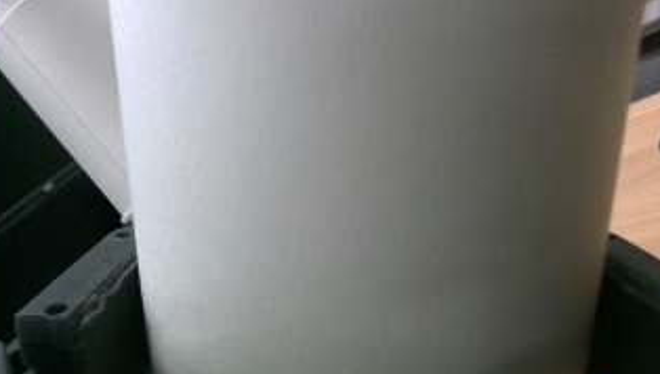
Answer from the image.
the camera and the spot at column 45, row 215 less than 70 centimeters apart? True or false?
False
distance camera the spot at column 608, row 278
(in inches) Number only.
3.0
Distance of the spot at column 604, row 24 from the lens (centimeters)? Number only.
5.3
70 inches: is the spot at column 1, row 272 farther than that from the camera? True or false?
False
